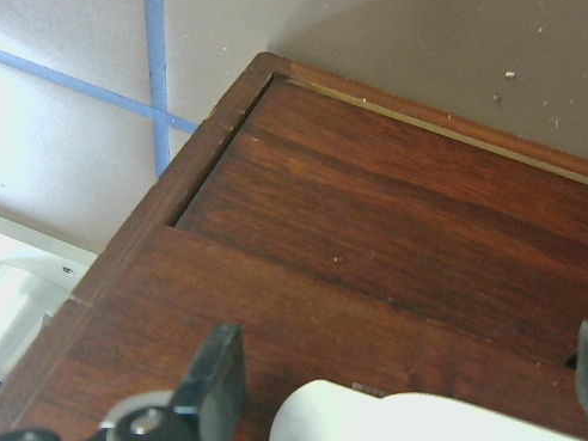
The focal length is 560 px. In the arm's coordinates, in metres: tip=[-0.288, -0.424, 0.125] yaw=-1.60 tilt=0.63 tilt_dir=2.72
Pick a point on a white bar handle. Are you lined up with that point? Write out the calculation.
White bar handle: pixel (432, 438)
Spot straight below the gripper: (477, 78)
Gap right in the picture ~ 0.012 m (measured in the arm's xy plane; from this camera angle, the point appears left of the landing spot)
Gap up in the picture ~ -0.033 m
Picture right, in the arm's axes = (cos(yaw), sin(yaw)) = (cos(-1.60), sin(-1.60)) = (-0.029, -1.000)
Picture up, in the arm's axes = (-sin(yaw), cos(yaw)) = (1.000, -0.029)
Move = gap right * picture right + gap up * picture up = 0.012 * (-0.029, -1.000) + (-0.033) * (1.000, -0.029) = (-0.033, -0.011) m
Goal = tip + move = (-0.288, -0.424) + (-0.033, -0.011) = (-0.321, -0.435) m
Length of the move = sqrt((-0.033)**2 + (-0.011)**2) = 0.035 m
Lined up (within 0.02 m)? 0.035 >= 0.02, so no
